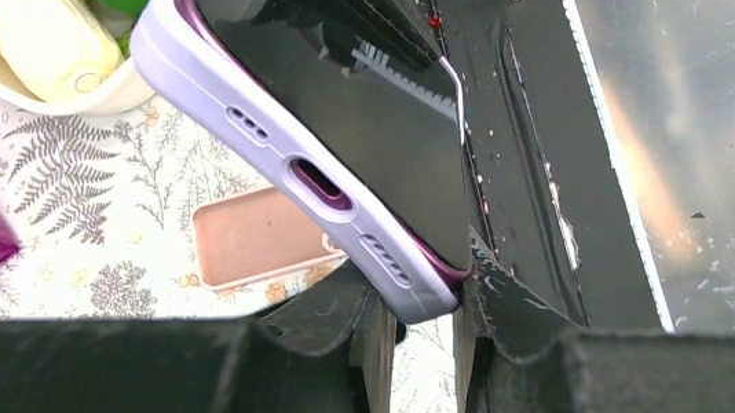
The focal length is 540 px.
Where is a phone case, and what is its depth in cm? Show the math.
Location: (252, 236)
Endpoints: (255, 190), (275, 275)
Apparent size = sqrt((275 - 255)**2 + (275 - 190)**2) = 87 px
Physical size ~ 7.7 cm
Distance from the camera = focal length * physical size / apparent size = 540 * 7.7 / 87 = 47.8 cm
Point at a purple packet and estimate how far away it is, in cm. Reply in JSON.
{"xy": [4, 247], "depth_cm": 44.7}
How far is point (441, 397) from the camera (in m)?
0.433
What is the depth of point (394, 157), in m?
0.112
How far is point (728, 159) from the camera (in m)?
0.472
